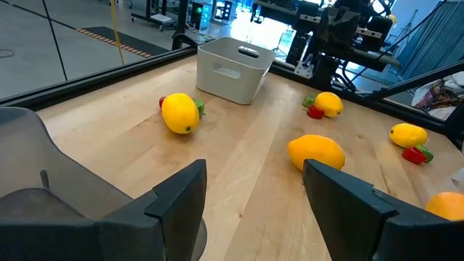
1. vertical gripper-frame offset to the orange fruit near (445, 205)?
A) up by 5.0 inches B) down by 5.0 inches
B
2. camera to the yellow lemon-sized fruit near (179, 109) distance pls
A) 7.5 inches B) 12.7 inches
B
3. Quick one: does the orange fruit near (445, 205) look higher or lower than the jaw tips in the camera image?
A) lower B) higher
A
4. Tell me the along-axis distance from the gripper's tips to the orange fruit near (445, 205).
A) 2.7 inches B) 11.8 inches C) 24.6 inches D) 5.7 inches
D
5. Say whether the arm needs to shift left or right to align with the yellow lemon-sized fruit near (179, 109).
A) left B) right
A
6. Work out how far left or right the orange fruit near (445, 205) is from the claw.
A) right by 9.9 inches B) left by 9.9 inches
A
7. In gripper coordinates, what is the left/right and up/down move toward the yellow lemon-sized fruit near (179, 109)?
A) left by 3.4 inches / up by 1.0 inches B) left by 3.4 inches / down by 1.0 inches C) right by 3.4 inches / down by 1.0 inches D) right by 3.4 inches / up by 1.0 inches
B
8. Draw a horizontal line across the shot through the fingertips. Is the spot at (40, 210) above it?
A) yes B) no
B
